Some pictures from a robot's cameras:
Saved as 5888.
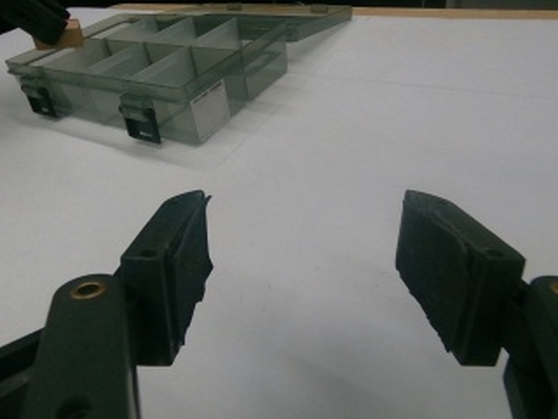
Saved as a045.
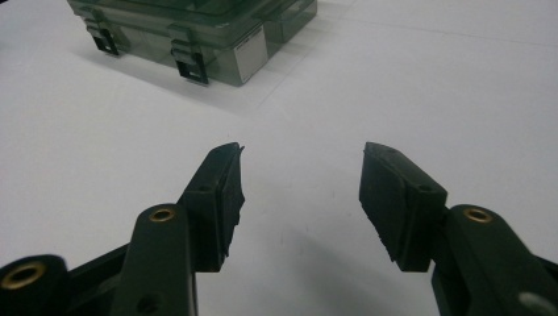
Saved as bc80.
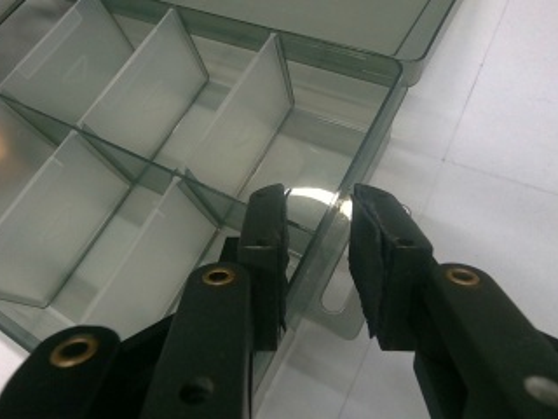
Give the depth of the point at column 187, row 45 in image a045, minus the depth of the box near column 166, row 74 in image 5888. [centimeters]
-6.8
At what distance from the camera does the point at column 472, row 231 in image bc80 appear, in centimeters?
13.7
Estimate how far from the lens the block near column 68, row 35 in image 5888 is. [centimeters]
29.7
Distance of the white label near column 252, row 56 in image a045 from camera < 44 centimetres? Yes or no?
yes
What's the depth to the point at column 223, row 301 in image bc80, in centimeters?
6.5
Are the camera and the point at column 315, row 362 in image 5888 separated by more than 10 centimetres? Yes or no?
yes
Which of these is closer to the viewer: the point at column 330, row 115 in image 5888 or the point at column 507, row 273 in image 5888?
point at column 507, row 273 in image 5888
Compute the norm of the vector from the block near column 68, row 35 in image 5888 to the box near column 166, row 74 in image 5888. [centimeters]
10.2
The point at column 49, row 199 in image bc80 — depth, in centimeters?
13.7
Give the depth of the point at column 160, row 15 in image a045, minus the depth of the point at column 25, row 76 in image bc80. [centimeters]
4.0
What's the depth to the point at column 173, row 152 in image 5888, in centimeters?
24.9
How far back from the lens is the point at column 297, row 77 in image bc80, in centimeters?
17.9
